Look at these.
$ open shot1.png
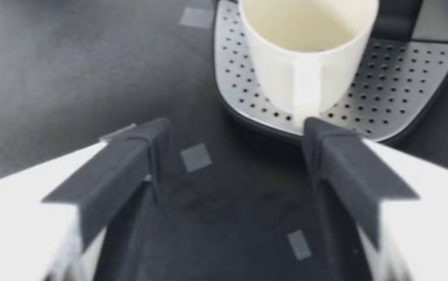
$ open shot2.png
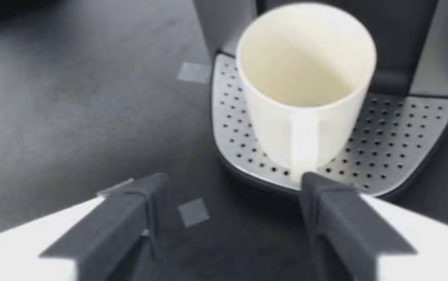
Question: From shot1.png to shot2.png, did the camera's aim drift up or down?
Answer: up

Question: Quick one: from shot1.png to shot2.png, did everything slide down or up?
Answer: down

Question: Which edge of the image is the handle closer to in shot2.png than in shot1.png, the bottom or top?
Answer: bottom

